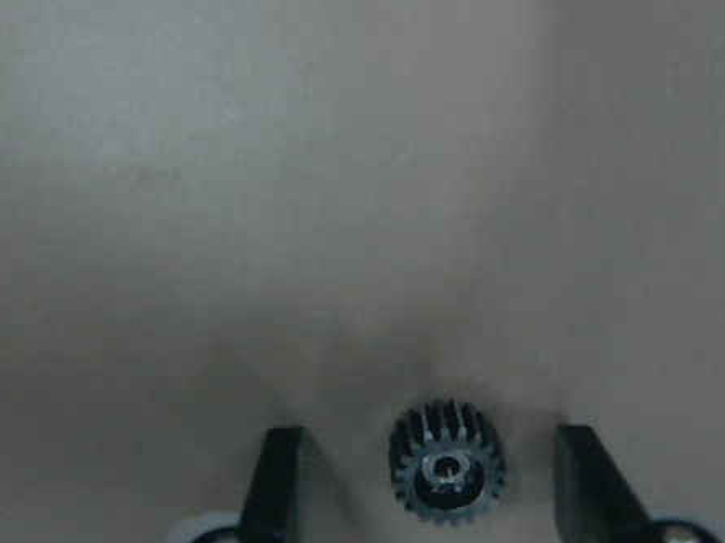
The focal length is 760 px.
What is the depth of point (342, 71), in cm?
13.3
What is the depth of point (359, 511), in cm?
15.7
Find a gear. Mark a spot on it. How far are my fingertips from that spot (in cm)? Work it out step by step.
Where the fingertips would meet: pixel (428, 468), depth ≈ 16.0 cm
Gear: pixel (447, 458), depth ≈ 14.9 cm
Ahead = object depth − fingertip depth = 14.9 − 16.0 = -1.1 cm
Right of the fingertips ≈ 0.3 cm
Down from the fingertips ≈ -0.6 cm
Total distance = √(ahead² + right² + down²) = √((-1.1)² + 0.3² + (-0.6)²) = 1.3 cm
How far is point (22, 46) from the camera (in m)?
0.130
